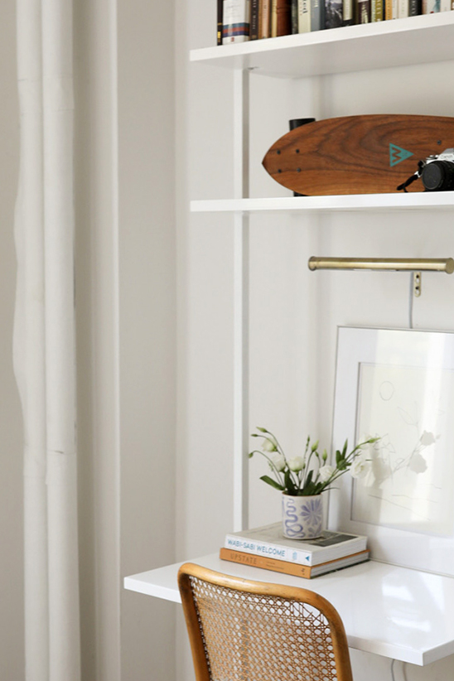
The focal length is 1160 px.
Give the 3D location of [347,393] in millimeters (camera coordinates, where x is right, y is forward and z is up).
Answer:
(275, 2657, -121)

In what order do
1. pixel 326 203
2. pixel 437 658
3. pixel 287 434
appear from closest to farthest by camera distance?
pixel 437 658, pixel 326 203, pixel 287 434

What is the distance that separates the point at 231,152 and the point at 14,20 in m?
0.74

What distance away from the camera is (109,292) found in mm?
2998

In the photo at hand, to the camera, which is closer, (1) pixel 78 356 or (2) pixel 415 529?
(2) pixel 415 529

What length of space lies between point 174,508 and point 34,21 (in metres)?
1.31

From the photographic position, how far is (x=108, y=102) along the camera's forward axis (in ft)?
9.75

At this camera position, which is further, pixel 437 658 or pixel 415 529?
pixel 415 529

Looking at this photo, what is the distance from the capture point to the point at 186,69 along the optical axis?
120 inches

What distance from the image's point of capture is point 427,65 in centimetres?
253

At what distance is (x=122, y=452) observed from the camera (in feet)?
9.77

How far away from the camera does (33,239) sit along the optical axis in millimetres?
2913

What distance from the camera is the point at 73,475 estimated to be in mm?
2915

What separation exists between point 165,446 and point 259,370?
0.36 m

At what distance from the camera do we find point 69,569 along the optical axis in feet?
9.55

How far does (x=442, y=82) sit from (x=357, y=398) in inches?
28.2

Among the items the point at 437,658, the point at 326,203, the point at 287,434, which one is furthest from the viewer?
the point at 287,434

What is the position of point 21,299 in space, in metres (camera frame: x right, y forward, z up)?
(-0.53, 2.95, 0.10)

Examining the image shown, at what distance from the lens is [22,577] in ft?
10.6

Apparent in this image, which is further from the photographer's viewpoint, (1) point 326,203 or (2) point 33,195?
(2) point 33,195

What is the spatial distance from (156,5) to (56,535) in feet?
4.56

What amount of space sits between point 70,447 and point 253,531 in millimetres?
587

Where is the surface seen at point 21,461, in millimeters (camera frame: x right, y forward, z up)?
(-574, 3224, -340)
